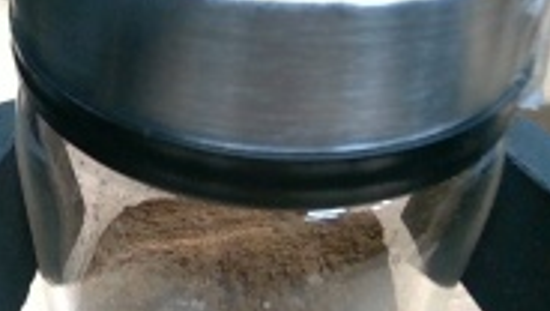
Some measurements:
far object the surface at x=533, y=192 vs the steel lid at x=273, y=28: The surface at x=533, y=192
